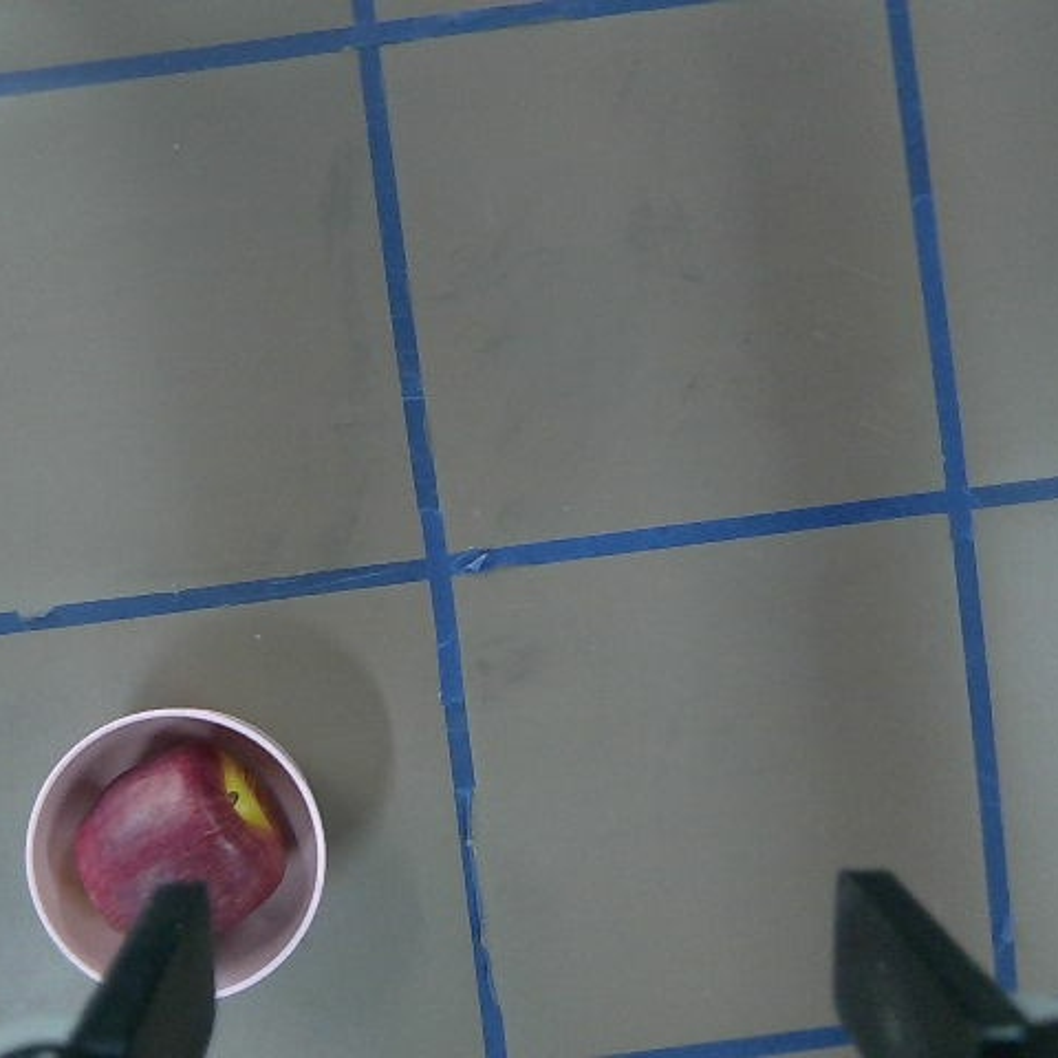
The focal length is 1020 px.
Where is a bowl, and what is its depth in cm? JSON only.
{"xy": [263, 942], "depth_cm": 42.2}
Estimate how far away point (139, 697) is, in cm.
46.3
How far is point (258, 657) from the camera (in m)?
0.462
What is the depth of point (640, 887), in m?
0.465
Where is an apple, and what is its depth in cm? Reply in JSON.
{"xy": [184, 816], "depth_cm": 40.1}
